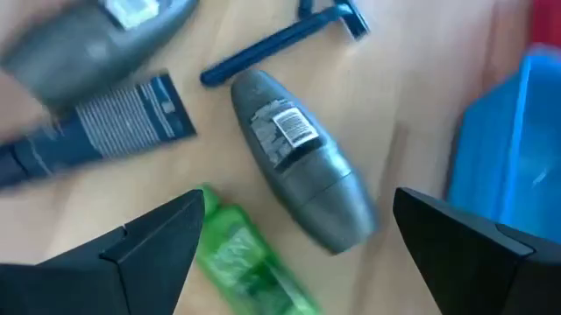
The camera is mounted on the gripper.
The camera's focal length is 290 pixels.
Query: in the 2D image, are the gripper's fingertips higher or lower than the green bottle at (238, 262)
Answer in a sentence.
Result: In the 2D image, the gripper's fingertips appear higher than the green bottle at (238, 262).
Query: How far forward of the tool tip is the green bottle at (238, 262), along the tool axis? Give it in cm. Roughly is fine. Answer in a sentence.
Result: Along where the gripper points, the separation between its tips and the green bottle at (238, 262) is 2 cm.
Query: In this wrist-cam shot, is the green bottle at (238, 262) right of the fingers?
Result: no
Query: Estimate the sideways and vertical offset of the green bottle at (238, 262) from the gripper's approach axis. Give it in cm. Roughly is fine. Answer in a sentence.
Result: Aligning the claw with the green bottle at (238, 262) in the end effector's frame takes 3 cm to the left and 5 cm down.
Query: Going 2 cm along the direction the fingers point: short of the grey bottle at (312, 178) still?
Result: yes
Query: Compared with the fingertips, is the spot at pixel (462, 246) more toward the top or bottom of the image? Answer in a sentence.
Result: The spot at pixel (462, 246) is nearer the bottom of the image than the fingertips.
